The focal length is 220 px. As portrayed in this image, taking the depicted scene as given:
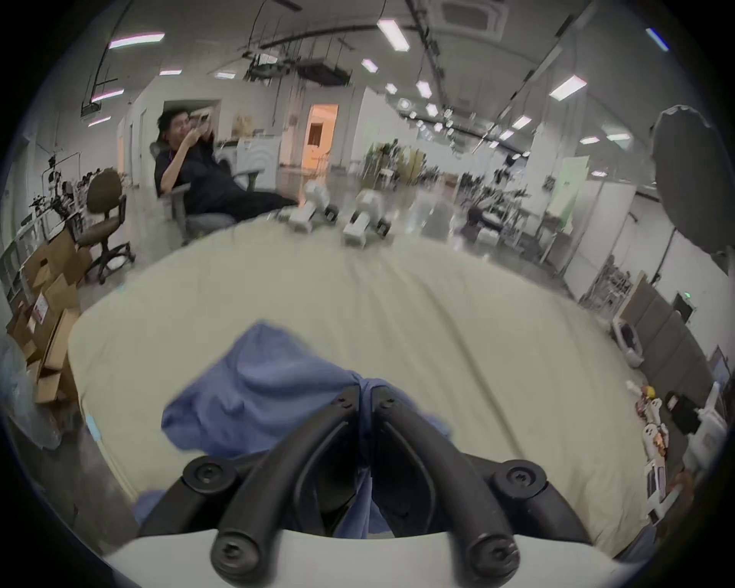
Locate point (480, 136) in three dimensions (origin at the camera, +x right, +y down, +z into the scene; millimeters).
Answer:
(3432, -4798, 4856)

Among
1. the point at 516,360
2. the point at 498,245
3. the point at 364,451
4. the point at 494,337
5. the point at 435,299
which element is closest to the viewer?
the point at 364,451

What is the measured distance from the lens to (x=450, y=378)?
0.352 meters

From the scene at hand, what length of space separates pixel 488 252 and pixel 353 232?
269.1cm

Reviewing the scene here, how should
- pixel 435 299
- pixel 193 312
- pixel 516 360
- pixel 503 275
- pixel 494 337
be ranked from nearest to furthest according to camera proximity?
pixel 193 312 → pixel 516 360 → pixel 494 337 → pixel 435 299 → pixel 503 275

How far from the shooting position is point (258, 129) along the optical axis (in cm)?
503.1

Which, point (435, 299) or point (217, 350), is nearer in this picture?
point (217, 350)

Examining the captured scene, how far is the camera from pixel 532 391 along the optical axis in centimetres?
34.4

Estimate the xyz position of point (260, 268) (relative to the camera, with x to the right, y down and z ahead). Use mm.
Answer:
(-276, -70, 518)

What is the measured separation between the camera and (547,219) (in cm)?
269.0

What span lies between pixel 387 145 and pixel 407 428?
6.637 metres

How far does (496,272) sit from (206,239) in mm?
1123

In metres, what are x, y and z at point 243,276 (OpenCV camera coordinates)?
(-0.303, -0.046, 0.477)

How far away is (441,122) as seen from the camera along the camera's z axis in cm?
508.6

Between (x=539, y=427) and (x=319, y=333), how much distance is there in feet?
1.521

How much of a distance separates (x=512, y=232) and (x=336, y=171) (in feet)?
17.861

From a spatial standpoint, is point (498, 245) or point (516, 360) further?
point (498, 245)

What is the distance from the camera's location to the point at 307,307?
0.435 meters

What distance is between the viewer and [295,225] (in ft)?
2.475

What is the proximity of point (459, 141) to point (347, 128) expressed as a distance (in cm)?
346.2

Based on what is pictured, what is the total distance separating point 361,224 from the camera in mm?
728

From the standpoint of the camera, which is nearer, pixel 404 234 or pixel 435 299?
pixel 435 299

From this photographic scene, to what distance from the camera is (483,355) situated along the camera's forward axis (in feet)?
1.349
